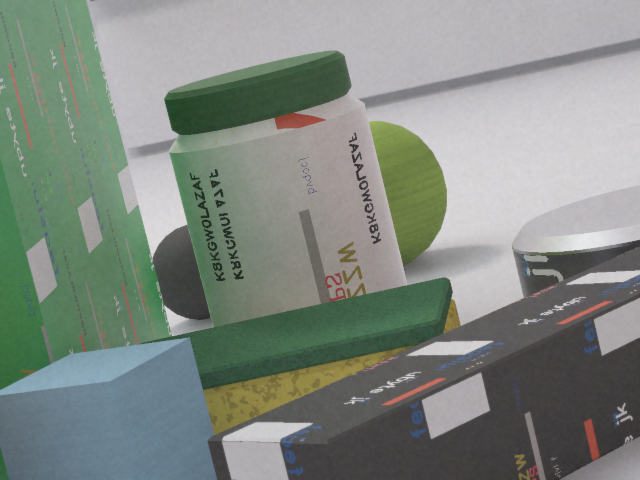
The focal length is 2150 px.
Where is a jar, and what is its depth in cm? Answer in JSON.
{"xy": [281, 188], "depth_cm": 71.8}
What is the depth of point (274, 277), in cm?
72.4
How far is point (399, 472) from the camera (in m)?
0.495
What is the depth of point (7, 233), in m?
0.621
